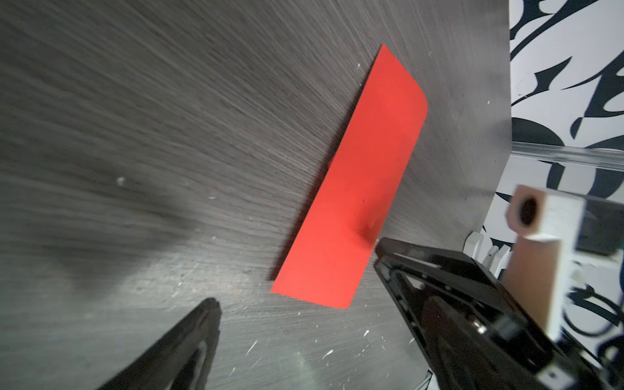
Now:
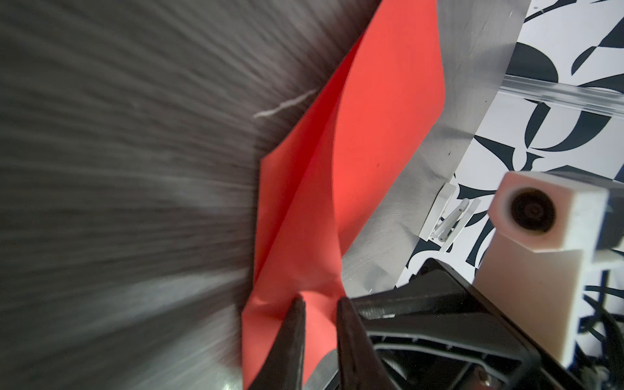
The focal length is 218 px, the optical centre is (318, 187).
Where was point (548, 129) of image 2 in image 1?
[568, 185]
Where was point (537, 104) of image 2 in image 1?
[551, 164]
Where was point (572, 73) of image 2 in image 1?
[574, 138]
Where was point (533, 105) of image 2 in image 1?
[548, 165]
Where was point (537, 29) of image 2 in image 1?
[527, 108]
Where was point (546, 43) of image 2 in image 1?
[540, 117]
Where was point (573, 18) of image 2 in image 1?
[554, 99]
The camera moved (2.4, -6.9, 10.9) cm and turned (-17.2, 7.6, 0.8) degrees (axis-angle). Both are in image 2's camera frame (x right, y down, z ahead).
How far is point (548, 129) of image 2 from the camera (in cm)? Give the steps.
In image 1: (568, 185)
Lens distortion: small
Without the rotation = (568, 185) rotated by (17.2, -7.6, -0.8) degrees = (519, 119)
Parallax in x = 519 − 548 = -29 px
Pixels from centre = 519 − 318 = 201 px
Depth = (focal length × move right − pixels from centre × move ahead) ÷ parallax = (218 × 2.4 − 201 × 10.9) ÷ (-29) = (523.2 − 2190.9) ÷ (-29) = -1667.7 ÷ (-29) = 57.5 cm
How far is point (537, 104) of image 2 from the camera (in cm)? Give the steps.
In image 1: (551, 164)
Lens distortion: small
Without the rotation = (551, 164) rotated by (17.2, -7.6, -0.8) degrees = (510, 98)
Parallax in x = 510 − 537 = -27 px
Pixels from centre = 510 − 318 = 192 px
Depth = (focal length × move right − pixels from centre × move ahead) ÷ parallax = (218 × 2.4 − 192 × 10.9) ÷ (-27) = (523.2 − 2092.8) ÷ (-27) = -1569.6 ÷ (-27) = 58.1 cm
